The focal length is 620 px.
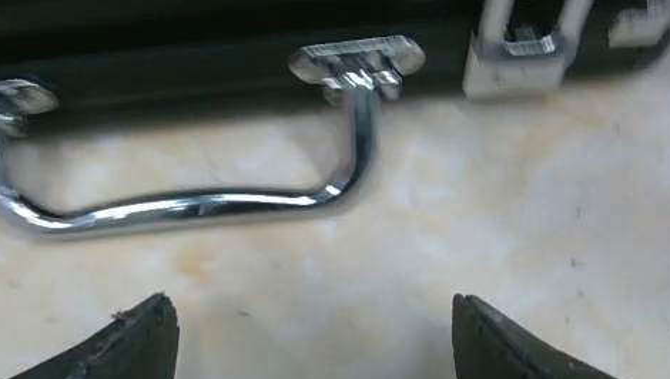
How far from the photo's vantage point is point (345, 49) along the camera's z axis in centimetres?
17.1

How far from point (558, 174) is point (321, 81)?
0.076m

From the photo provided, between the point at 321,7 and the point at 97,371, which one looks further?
the point at 321,7

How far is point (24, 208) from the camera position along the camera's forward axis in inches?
6.93

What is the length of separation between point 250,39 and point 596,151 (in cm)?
11.0

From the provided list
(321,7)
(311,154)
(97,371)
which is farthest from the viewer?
(311,154)

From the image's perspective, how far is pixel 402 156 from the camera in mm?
194

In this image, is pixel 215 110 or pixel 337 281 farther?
pixel 215 110

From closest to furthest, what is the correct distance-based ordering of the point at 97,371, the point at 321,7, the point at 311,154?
the point at 97,371
the point at 321,7
the point at 311,154

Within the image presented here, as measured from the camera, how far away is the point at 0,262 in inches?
6.94

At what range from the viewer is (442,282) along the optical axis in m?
0.169

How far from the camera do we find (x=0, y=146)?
0.174 metres

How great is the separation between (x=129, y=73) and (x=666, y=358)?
0.162 meters

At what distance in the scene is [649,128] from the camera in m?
0.197

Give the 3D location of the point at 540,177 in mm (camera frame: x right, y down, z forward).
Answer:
(62, -3, 188)

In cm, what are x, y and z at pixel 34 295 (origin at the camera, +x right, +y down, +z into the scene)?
(-8.5, 3.0, 17.0)

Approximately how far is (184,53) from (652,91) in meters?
0.149

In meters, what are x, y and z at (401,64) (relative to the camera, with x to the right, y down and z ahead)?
(0.018, -0.035, 0.176)

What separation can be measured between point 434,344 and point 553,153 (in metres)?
0.074

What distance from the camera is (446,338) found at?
0.160 metres

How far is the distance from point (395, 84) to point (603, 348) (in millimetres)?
90

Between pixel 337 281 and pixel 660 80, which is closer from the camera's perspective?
pixel 337 281

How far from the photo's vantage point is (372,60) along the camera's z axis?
0.567ft
